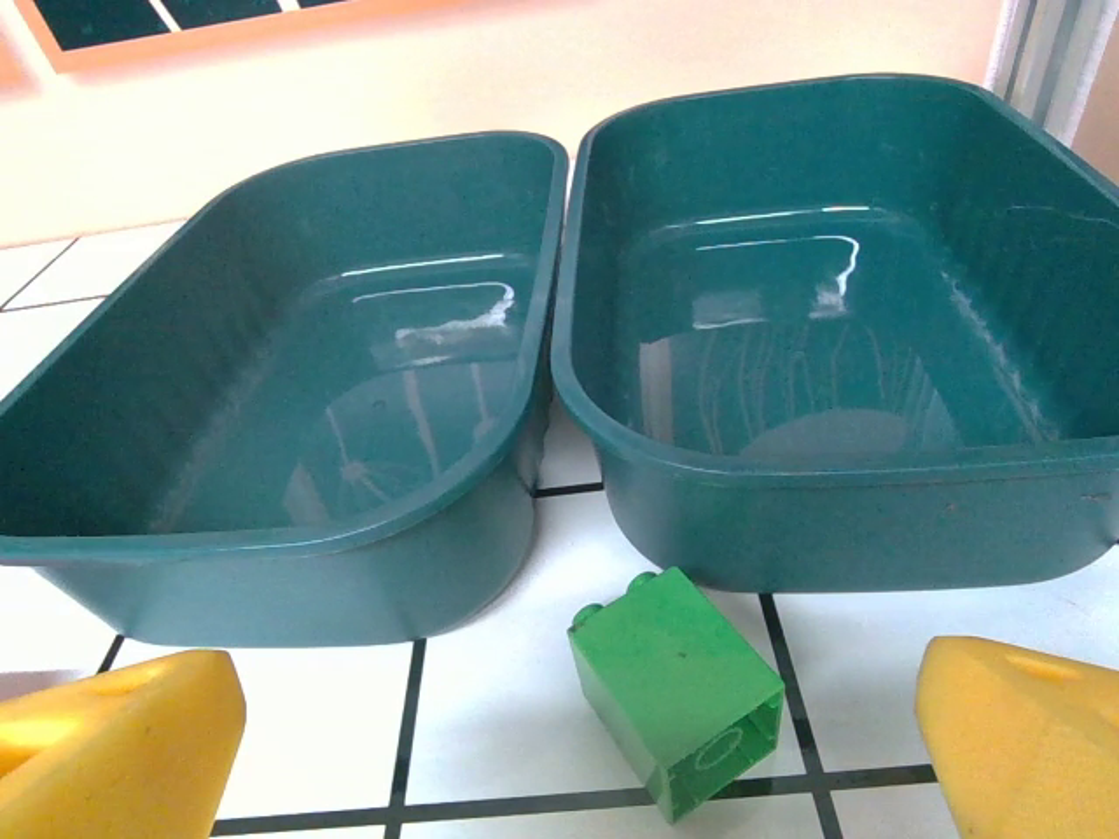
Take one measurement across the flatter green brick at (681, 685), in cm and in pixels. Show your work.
True span ≈ 4.7 cm
Edge pixels: (623, 597), (739, 774)
Span in pixels = √((739 − 623)² + (774 − 597)²) = 212 px
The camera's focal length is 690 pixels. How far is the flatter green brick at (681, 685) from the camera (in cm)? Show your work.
Depth = focal length × true span ÷ span in pixels = 690 × 4.7 ÷ 212 = 15.3 cm
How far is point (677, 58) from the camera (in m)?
0.420
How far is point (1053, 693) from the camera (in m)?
0.071
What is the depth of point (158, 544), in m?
0.161
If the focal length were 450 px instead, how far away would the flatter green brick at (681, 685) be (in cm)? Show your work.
Depth = focal length × true span ÷ span in pixels = 450 × 4.7 ÷ 212 = 10.0 cm
